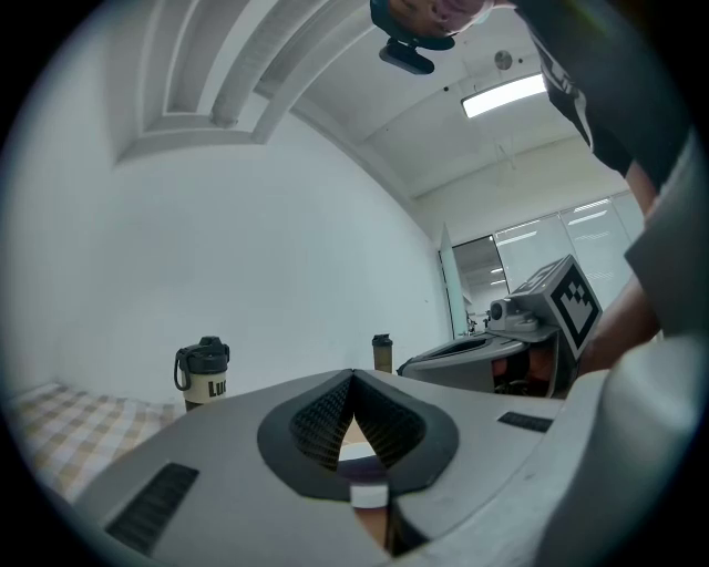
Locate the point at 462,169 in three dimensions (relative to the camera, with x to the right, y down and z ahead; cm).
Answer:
(190.2, -200.7, 232.2)

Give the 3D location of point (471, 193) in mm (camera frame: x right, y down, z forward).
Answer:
(2103, -1628, 2449)

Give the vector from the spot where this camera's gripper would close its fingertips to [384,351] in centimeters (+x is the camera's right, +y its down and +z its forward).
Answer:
(12.0, 24.1, 57.0)

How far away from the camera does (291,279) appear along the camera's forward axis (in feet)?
2.13

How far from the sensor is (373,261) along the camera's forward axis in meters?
1.13

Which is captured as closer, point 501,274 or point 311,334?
point 311,334

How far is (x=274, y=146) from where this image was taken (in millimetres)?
701

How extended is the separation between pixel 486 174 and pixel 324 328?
368.2 cm

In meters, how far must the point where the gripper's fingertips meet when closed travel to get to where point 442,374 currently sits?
0.06

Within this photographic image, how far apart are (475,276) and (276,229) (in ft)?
10.35

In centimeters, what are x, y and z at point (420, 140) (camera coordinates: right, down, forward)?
(93.7, -205.5, 187.1)

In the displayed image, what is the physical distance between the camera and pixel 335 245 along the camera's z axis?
88.3 centimetres

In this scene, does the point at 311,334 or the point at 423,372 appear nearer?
the point at 423,372

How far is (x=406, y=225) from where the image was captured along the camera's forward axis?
183.3cm

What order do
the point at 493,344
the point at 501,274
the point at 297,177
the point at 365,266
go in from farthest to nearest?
the point at 501,274 > the point at 365,266 > the point at 297,177 > the point at 493,344

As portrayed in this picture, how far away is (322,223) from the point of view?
85.0 cm

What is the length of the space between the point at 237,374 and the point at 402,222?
1.90 m

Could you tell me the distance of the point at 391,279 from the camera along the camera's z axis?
4.135ft

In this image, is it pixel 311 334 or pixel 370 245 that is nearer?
pixel 311 334

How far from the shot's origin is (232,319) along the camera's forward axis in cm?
45.4

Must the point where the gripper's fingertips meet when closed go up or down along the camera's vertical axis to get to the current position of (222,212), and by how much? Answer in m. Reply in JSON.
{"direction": "up", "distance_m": 0.310}

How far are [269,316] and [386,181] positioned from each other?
2431 millimetres

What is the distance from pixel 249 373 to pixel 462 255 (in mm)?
3337

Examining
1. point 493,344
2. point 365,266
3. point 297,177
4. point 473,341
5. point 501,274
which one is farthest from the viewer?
point 501,274

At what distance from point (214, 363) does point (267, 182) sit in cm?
75.2

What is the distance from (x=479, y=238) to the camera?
7.881ft

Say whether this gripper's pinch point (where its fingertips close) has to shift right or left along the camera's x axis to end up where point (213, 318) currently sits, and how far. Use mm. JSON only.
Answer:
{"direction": "left", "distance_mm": 437}
